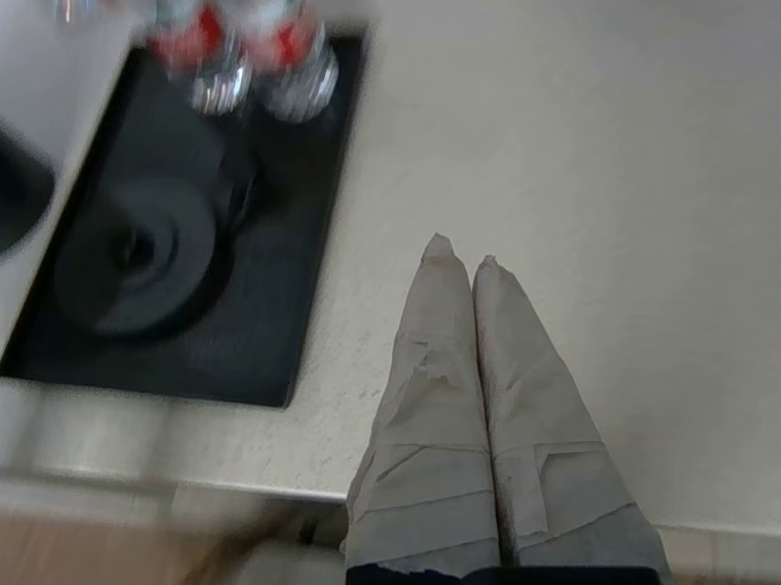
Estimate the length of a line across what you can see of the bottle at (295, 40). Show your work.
Actual size ≈ 6.6 cm
Edge pixels: (249, 61), (324, 28)
Size in the image = sqrt((324 - 249)^2 + (61 - 28)^2) = 82 px
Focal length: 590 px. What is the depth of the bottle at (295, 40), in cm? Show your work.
Distance from the camera = focal length * actual size / size in the image = 590 * 6.6 / 82 = 47.5 cm
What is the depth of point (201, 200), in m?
0.48
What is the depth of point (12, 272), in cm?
49.2
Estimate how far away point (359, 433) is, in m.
0.40
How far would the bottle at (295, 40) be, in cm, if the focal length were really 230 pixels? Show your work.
Distance from the camera = focal length * actual size / size in the image = 230 * 6.6 / 82 = 18.5 cm
